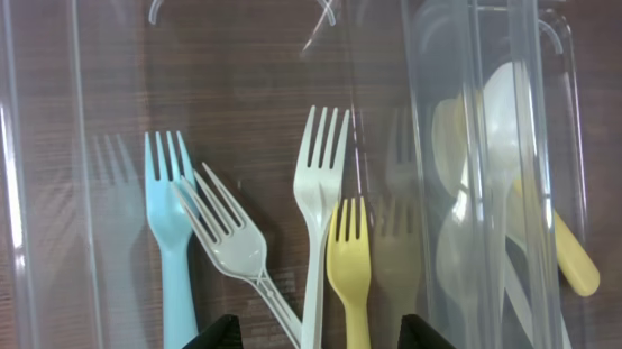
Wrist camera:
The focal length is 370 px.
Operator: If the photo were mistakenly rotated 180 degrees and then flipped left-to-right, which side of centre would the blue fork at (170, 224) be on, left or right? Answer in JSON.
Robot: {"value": "left"}
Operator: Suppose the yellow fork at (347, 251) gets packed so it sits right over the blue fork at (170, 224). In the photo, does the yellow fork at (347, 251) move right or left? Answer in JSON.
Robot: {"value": "left"}
